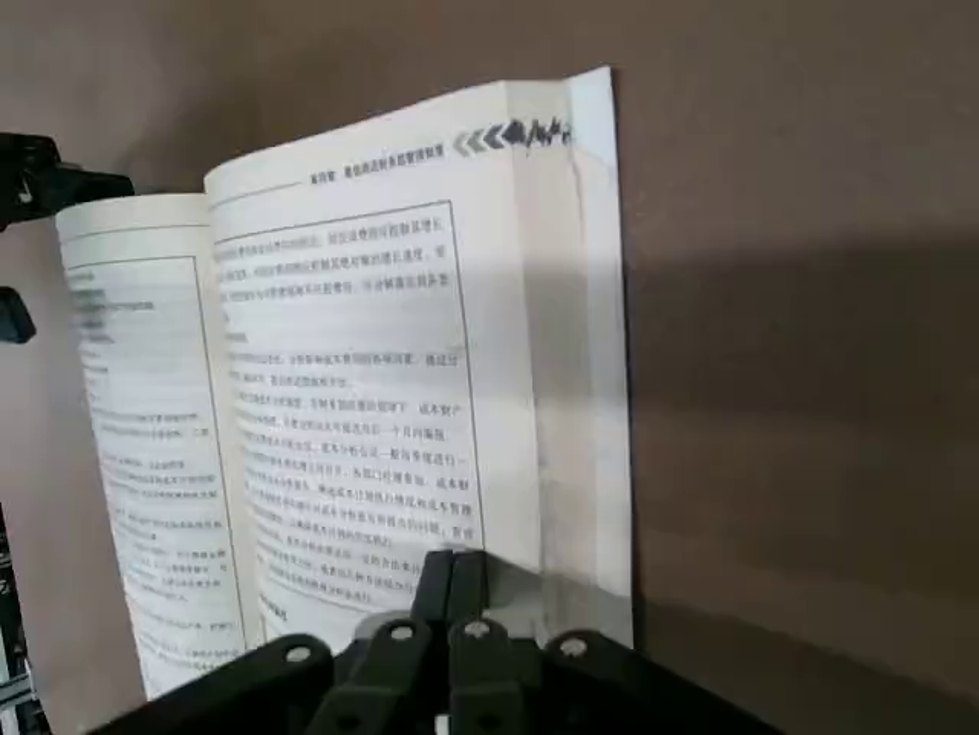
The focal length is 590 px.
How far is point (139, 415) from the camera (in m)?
0.25
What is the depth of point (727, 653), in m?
0.12
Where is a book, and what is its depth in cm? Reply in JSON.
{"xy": [352, 351], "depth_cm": 16.3}
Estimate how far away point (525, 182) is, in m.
0.13
